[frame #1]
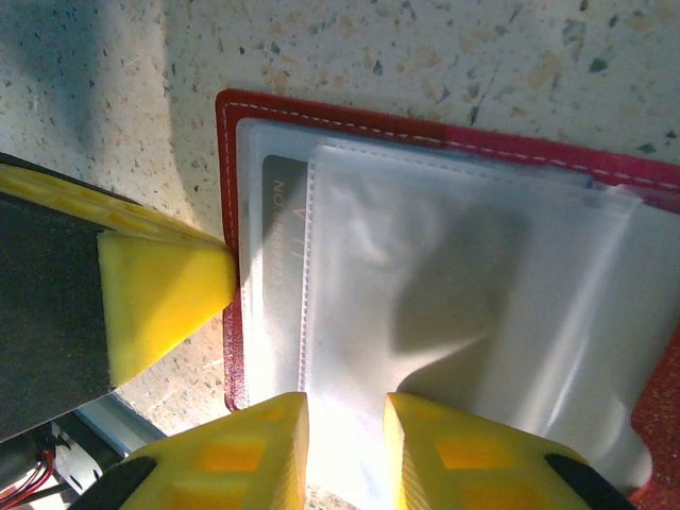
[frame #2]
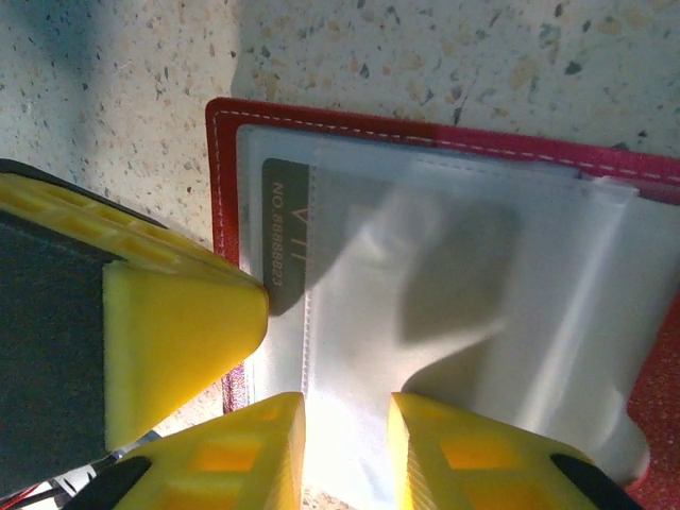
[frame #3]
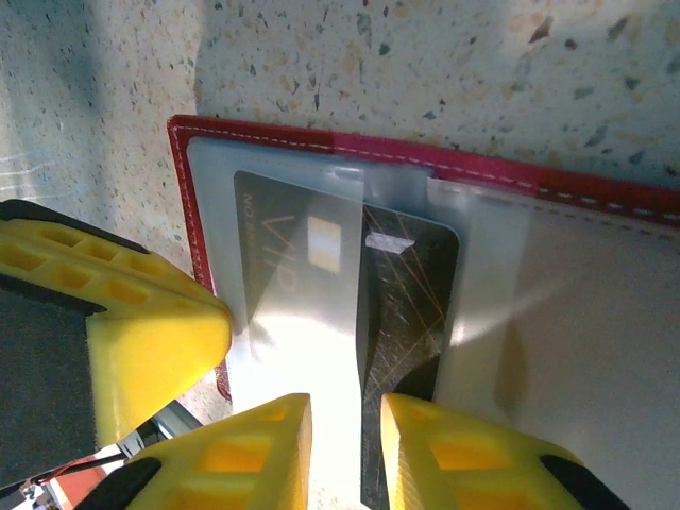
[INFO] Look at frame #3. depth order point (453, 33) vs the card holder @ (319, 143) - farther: the card holder @ (319, 143)
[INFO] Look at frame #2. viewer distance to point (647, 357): 7 centimetres
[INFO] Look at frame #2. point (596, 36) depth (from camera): 6 centimetres
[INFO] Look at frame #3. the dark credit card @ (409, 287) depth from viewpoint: 8 centimetres
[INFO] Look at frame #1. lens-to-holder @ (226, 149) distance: 11 centimetres
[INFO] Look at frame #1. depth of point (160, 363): 17 centimetres
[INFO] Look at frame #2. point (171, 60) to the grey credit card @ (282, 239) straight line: 6 centimetres
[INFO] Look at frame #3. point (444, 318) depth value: 7 centimetres
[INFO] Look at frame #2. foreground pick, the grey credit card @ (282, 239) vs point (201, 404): the grey credit card @ (282, 239)
